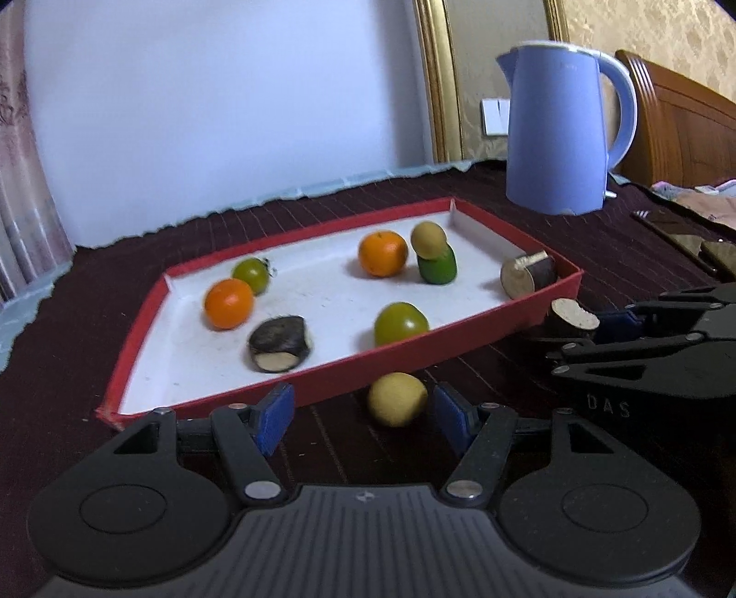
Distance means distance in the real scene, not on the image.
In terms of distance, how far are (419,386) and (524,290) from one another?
12.1cm

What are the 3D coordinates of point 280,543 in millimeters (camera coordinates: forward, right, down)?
(45, -14, 39)

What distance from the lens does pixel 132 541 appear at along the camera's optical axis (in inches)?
1.50

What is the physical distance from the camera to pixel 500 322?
0.201 metres

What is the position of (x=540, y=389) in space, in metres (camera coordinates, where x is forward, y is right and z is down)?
(0.175, 0.100, 0.048)

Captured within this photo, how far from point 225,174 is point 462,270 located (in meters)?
0.794

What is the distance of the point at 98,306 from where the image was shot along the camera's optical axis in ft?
1.128

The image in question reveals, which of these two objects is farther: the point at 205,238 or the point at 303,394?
the point at 205,238

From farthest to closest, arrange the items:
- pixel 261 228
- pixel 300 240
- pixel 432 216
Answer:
pixel 261 228 → pixel 432 216 → pixel 300 240

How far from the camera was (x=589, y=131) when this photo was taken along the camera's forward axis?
32.8 centimetres

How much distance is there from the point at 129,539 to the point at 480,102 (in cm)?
89.9

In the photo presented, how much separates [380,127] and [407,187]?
1.298ft

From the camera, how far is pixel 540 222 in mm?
361

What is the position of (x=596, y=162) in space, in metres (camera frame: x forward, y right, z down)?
(0.350, 0.305, -0.190)

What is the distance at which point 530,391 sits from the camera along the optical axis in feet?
0.576

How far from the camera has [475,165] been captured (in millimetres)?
591

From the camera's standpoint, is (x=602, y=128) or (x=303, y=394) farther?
(x=602, y=128)

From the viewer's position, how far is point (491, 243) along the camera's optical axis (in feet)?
1.020

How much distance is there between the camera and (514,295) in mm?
243

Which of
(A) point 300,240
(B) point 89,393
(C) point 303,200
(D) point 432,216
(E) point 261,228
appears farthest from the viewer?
(C) point 303,200

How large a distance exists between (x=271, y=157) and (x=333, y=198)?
1.405 feet

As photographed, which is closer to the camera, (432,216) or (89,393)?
(89,393)

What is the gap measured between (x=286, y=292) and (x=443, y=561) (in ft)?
0.902
